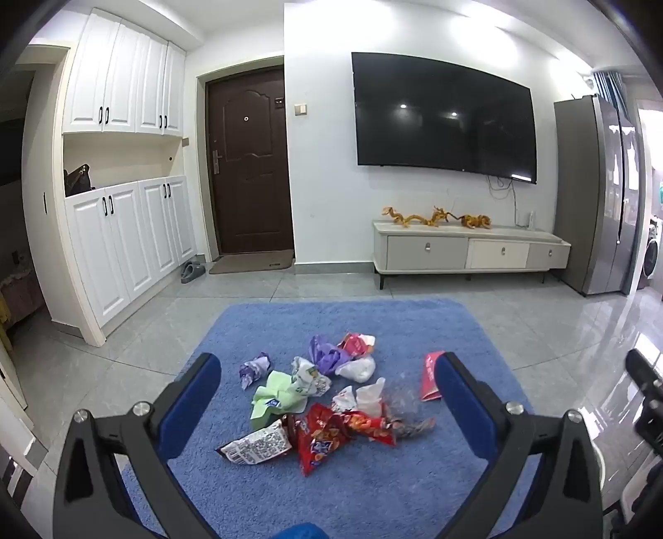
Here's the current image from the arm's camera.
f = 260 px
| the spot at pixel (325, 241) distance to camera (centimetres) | 192 |
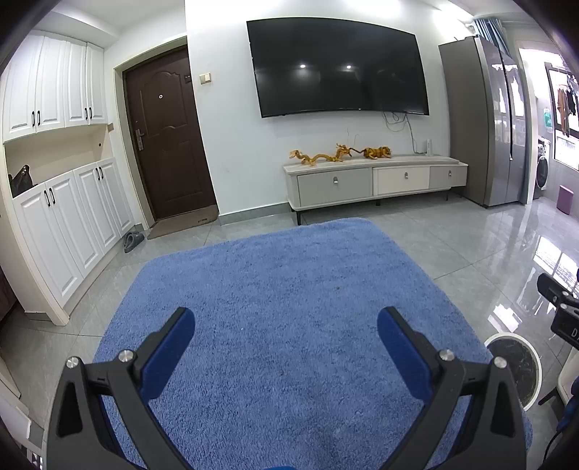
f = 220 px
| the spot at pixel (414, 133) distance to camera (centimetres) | 166 |
